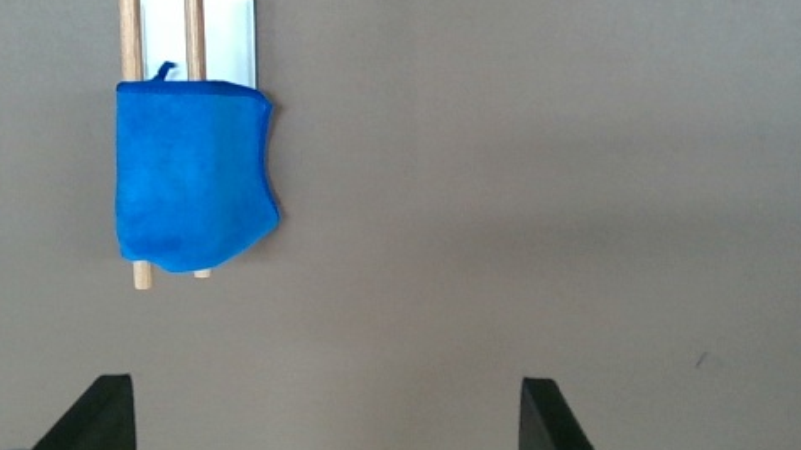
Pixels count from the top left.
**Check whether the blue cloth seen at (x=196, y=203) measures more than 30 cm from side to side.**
no

